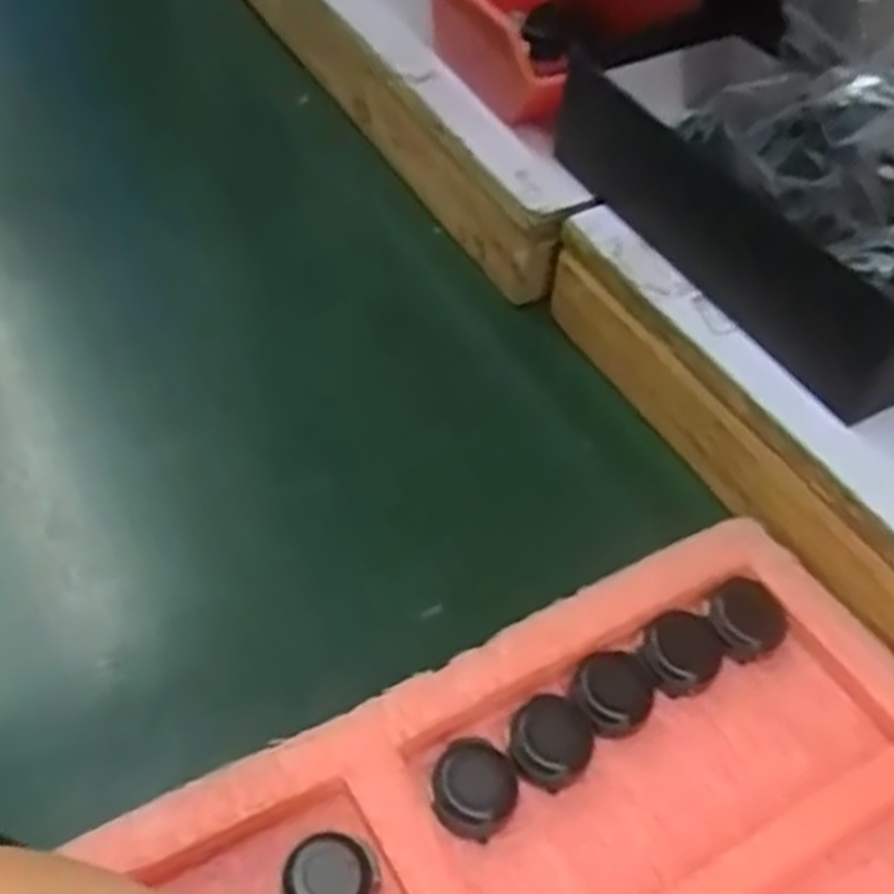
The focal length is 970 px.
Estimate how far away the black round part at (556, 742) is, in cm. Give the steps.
Opposite edges: (551, 692), (551, 792)
Actual size ≈ 3.5 cm
Size in pixels = 792 - 692 = 100 px
Distance from the camera = focal length · actual size / size in pixels = 970 · 3.5 / 100 = 34.0 cm
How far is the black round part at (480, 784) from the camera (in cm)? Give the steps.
Opposite edges: (478, 737), (478, 843)
Actual size ≈ 3.6 cm
Size in pixels = 843 - 737 = 106 px
Distance from the camera = focal length · actual size / size in pixels = 970 · 3.6 / 106 = 32.9 cm
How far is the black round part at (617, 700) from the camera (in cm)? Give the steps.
Opposite edges: (612, 649), (612, 738)
Actual size ≈ 3.2 cm
Size in pixels = 738 - 649 = 89 px
Distance from the camera = focal length · actual size / size in pixels = 970 · 3.2 / 89 = 34.9 cm
